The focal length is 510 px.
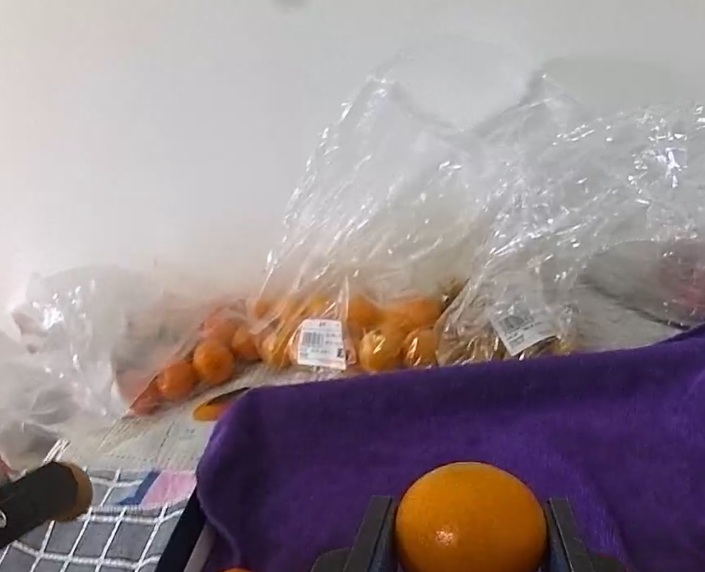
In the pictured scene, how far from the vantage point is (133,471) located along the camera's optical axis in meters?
0.364

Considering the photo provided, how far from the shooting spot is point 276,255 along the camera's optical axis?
1.384 ft

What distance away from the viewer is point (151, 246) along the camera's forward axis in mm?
540

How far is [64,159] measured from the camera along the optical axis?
527 mm

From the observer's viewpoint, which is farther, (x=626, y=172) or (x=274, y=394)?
(x=274, y=394)

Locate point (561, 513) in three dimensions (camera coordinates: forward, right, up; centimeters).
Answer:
(9.1, 4.3, -4.7)

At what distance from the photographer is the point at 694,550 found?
0.164 meters

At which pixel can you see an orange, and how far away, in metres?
(470,535), 0.088 metres

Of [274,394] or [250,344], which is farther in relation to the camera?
[250,344]

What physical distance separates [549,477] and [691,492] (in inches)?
2.98

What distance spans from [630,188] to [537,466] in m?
0.168

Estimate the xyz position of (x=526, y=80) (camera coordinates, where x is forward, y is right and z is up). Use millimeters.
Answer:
(376, 130, 174)

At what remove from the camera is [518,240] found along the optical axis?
0.322m

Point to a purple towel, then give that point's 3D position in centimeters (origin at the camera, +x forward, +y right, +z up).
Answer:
(625, 449), at (23.4, 14.6, -8.6)

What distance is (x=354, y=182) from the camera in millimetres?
381

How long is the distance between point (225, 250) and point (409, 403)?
0.289m

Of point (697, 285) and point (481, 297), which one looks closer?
point (697, 285)

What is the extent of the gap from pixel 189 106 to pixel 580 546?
1.622 feet

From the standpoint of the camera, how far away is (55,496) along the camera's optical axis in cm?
15.3
